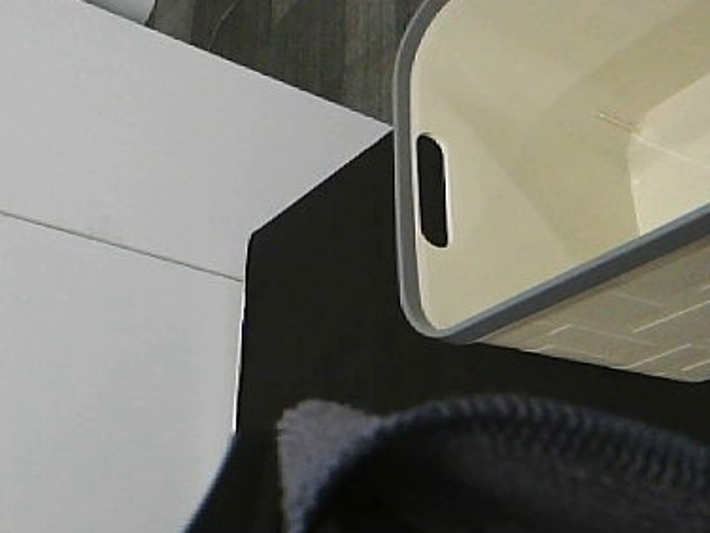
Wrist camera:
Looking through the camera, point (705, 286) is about 479 millimeters away.
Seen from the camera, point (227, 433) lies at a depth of 1066 millimeters.
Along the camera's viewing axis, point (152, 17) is 4334 millimeters out.
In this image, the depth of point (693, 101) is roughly 703 millimeters.
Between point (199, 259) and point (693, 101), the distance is 655 millimeters.
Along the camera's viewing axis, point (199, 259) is 1173 millimeters out.
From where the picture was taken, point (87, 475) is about 936 millimeters away.
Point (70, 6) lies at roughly 1261 millimeters from the camera.
